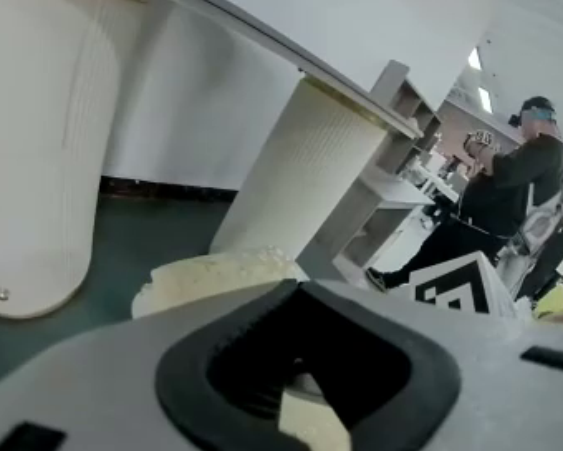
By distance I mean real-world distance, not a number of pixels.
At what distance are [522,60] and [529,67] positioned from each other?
164mm

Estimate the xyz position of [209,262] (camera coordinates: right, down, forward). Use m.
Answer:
(-0.113, 0.061, 0.400)

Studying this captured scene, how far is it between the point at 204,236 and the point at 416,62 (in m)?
1.558

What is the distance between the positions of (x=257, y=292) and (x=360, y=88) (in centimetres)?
40.6

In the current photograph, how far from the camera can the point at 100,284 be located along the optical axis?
704 millimetres

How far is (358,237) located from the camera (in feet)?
6.609

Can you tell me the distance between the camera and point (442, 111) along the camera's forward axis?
4.517 metres

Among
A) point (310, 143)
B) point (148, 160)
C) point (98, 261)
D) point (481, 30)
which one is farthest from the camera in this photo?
point (481, 30)

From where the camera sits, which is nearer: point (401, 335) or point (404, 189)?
point (401, 335)

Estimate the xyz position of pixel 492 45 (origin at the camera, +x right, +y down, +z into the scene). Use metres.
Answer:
(3.021, -2.376, 2.217)

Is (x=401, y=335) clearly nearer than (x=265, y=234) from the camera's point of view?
Yes

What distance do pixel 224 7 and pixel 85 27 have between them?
0.180 meters

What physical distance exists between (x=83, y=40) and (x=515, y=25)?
379.7 cm

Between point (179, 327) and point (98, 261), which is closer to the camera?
point (179, 327)

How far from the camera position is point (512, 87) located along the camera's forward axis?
2.841 meters

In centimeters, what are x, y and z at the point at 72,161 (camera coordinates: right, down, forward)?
(-35.5, -8.7, 35.0)

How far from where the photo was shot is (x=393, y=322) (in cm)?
7.6

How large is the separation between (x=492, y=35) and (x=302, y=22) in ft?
11.388

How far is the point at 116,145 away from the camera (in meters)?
0.795

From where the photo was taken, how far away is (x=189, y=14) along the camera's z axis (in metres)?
0.576

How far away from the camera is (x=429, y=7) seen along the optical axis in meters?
0.905

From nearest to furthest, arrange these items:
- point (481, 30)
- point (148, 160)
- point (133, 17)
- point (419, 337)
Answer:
point (419, 337) < point (133, 17) < point (148, 160) < point (481, 30)

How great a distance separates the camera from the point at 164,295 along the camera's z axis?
358 millimetres
